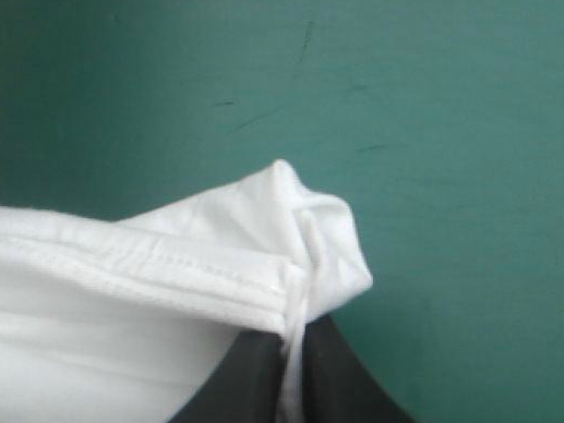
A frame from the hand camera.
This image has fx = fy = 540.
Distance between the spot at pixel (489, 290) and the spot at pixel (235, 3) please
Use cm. 12.9 centimeters
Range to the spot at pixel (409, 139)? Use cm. 18.3 centimeters
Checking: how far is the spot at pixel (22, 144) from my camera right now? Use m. 0.177 meters
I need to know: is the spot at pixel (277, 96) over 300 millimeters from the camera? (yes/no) no
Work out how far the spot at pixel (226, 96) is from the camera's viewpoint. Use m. 0.181 meters
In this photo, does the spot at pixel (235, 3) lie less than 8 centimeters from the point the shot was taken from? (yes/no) no
